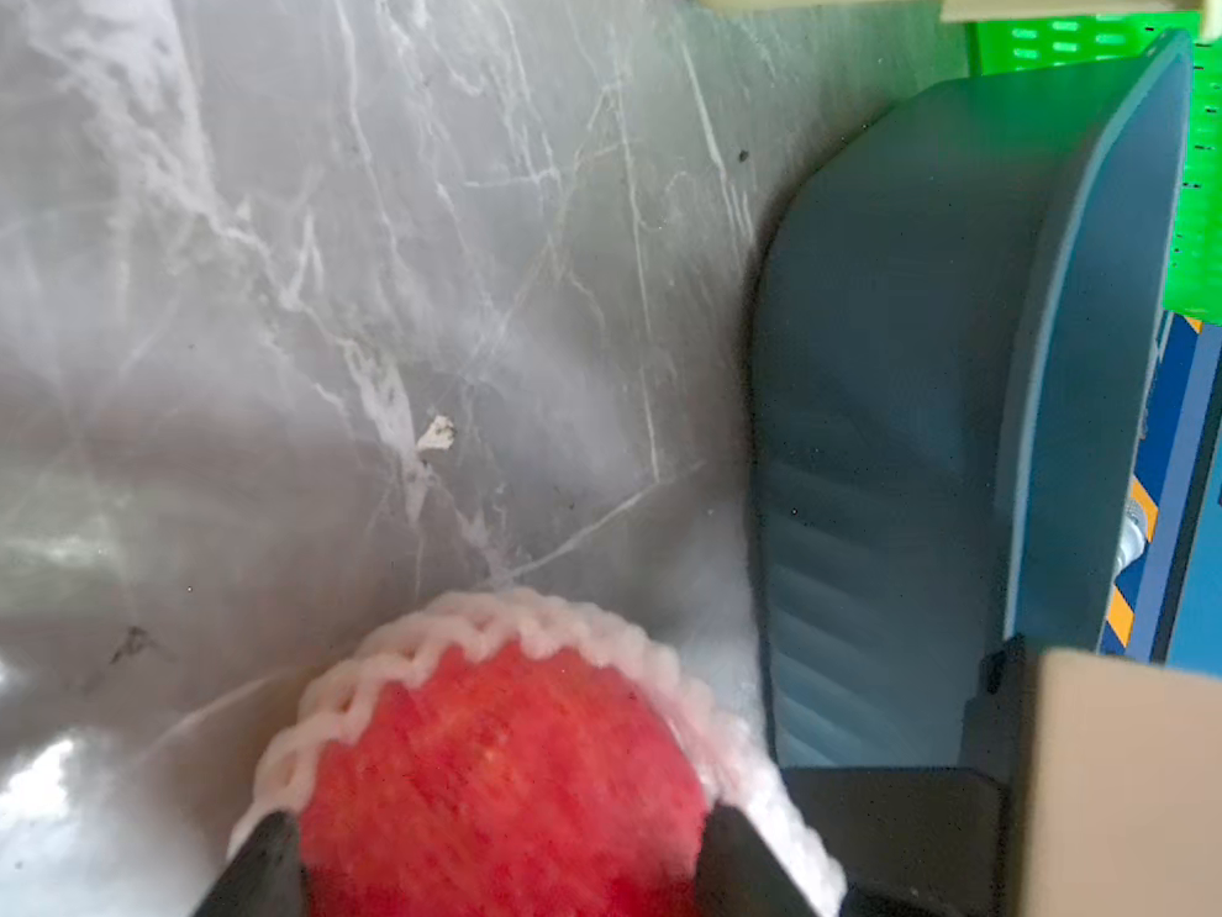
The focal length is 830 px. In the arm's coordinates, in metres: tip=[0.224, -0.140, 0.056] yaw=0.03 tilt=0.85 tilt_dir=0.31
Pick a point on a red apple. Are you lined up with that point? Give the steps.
Red apple: pixel (504, 850)
Going straight down, the gripper lands at: (507, 855)
Offset right in the picture ≈ -0.003 m
Offset up in the picture ≈ 0.004 m
Picture right, in the arm's axes = (cos(yaw), sin(yaw)) = (cos(0.03), sin(0.03)) = (1.000, 0.030)
Picture up, in the arm's axes = (-sin(yaw), cos(yaw)) = (-0.030, 1.000)
Move = offset right · picture right + offset up · picture up = -0.003 · (1.000, 0.030) + 0.004 · (-0.030, 1.000) = (-0.003, 0.004) m
New position = tip + move = (0.224, -0.140) + (-0.003, 0.004) = (0.221, -0.136) m
Distance to move = √((-0.003)² + 0.004²) = 0.005 m
Lined up (within 0.02 m)? 0.005 < 0.02, so yes
